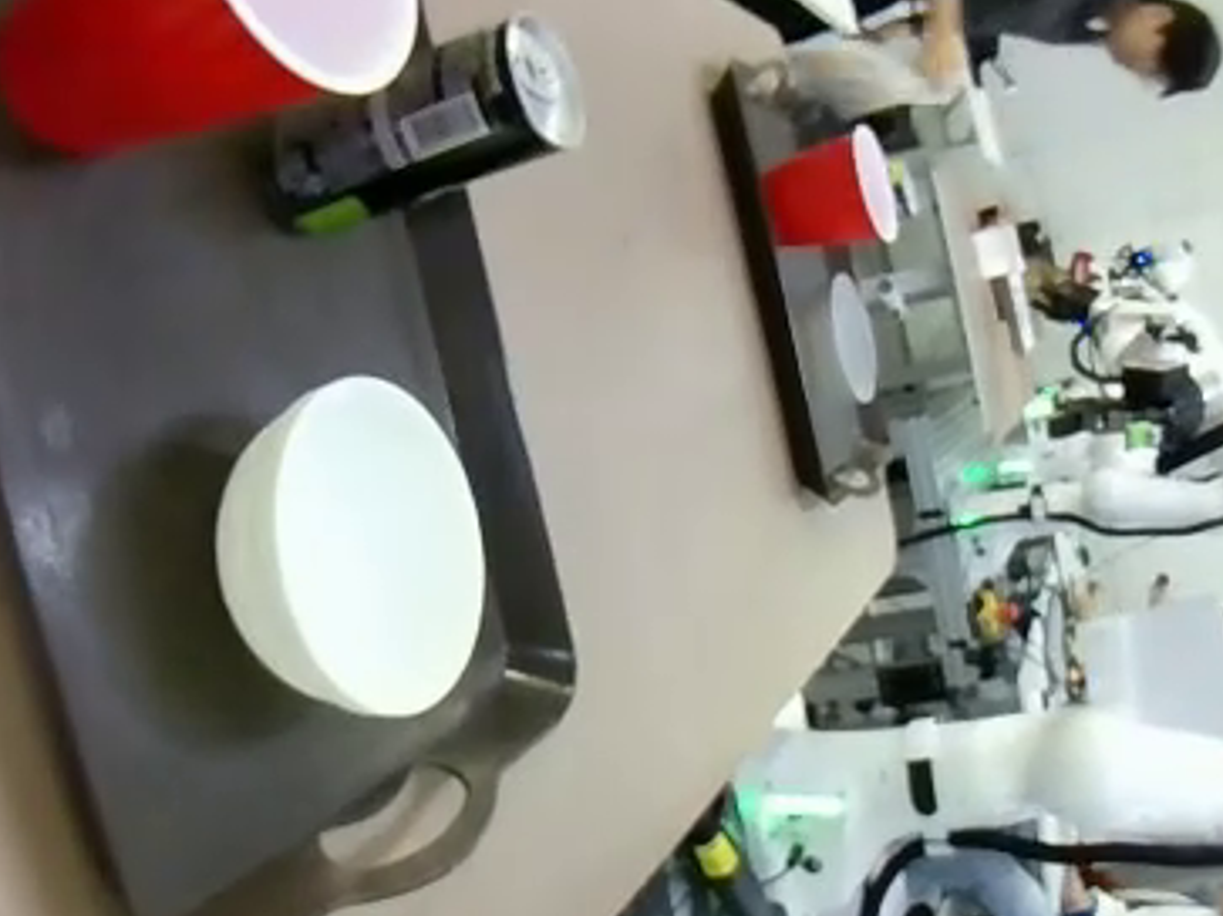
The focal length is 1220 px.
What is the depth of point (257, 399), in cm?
42.9
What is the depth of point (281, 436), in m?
0.361
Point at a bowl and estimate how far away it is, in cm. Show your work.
Position in the image: (352, 543)
Edges: (350, 378), (350, 712)
Size in the image = 712 - 378 = 334 px
True size ≈ 10.7 cm
Distance = focal length · true size / size in the image = 1220 · 10.7 / 334 = 39.1 cm
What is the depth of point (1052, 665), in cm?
288.4
